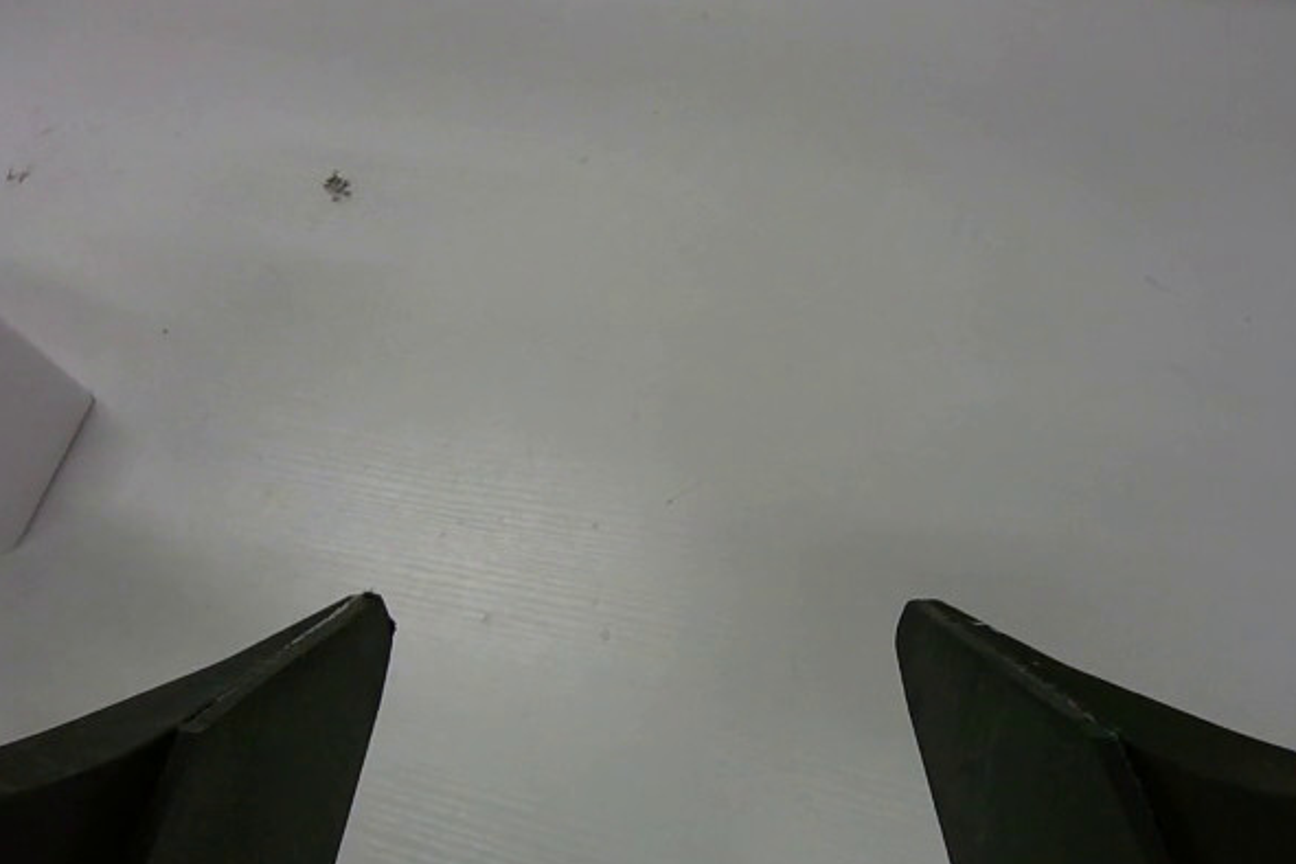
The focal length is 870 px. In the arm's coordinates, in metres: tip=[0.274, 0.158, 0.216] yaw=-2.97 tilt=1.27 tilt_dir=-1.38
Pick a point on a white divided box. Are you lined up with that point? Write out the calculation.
White divided box: pixel (14, 411)
Going straight down, the gripper lands at: (679, 764)
Offset right in the picture: about -0.299 m
Offset up in the picture: about 0.151 m
Picture right, in the arm's axes = (cos(yaw), sin(yaw)) = (cos(-2.97), sin(-2.97)) = (-0.985, -0.171)
Picture up, in the arm's axes = (-sin(yaw), cos(yaw)) = (0.171, -0.985)
Move = offset right * picture right + offset up * picture up = -0.299 * (-0.985, -0.171) + 0.151 * (0.171, -0.985) = (0.320, -0.098) m
New position = tip + move = (0.274, 0.158) + (0.320, -0.098) = (0.594, 0.060) m
Length of the move = sqrt(0.320^2 + (-0.098)^2) = 0.335 m
Lined up (within 0.02 m)? 0.335 >= 0.02, so no
